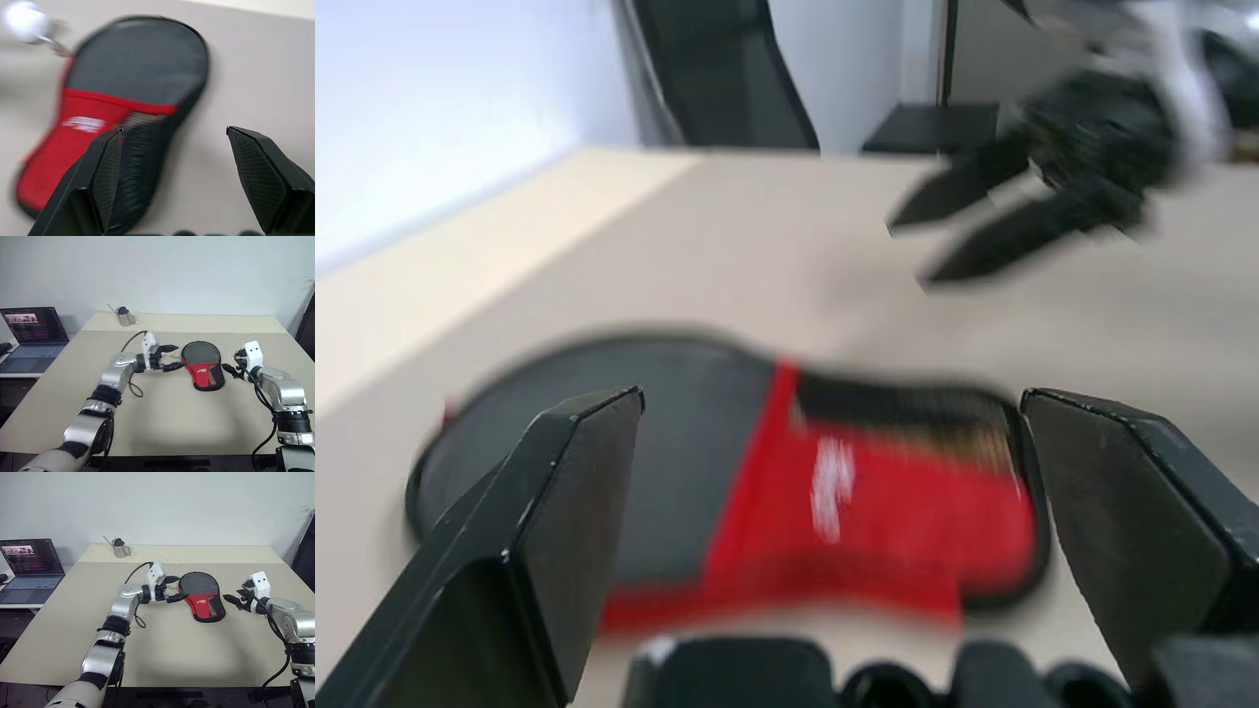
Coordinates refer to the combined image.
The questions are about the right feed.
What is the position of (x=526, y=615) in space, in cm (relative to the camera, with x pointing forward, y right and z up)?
(6.1, -2.7, -2.8)

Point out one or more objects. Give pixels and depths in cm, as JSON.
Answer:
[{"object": "paddle-shaped black-and-red fabric case", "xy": [758, 500], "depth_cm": 26.1}]

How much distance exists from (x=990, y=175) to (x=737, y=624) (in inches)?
8.99

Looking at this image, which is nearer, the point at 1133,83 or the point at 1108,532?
the point at 1108,532

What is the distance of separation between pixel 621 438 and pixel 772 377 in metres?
0.252

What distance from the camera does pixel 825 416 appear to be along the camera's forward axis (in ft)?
0.992

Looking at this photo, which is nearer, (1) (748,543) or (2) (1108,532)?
(2) (1108,532)

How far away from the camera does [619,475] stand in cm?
9.0

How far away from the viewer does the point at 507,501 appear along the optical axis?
0.064 m

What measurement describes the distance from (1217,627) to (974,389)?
0.846 ft

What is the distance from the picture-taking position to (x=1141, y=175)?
0.713 feet

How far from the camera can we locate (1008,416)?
0.292 m

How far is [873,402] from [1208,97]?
7.49 inches

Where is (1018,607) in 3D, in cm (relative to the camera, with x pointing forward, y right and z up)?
(21.5, 8.7, -9.4)

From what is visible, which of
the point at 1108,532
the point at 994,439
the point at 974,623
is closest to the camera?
the point at 1108,532

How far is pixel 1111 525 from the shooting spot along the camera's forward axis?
7.7 centimetres

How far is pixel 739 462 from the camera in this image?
0.945 feet

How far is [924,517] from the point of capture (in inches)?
9.36
